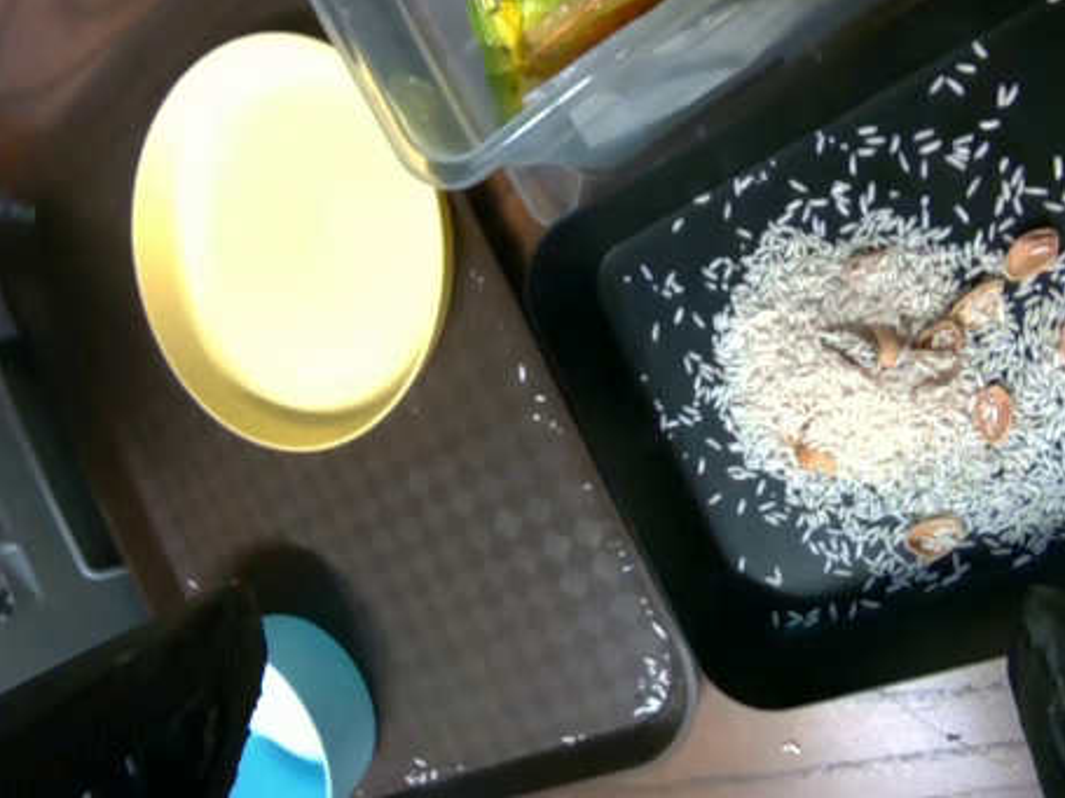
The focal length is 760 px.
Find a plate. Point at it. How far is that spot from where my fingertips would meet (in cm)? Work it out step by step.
Where the fingertips would meet: at (625, 652), depth ~ 9.5 cm
Plate: at (289, 225), depth ~ 35.7 cm
Ahead = object depth - fingertip depth = 35.7 - 9.5 = 26.2 cm
Right of the fingertips ~ -15.9 cm
Down from the fingertips ~ -10.4 cm
Straight-line distance = sqrt(ahead**2 + right**2 + down**2) = sqrt(26.2**2 + (-15.9)**2 + (-10.4)**2) = 32.4 cm
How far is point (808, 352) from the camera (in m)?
0.273
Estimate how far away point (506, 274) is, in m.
0.319
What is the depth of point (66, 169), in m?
0.412
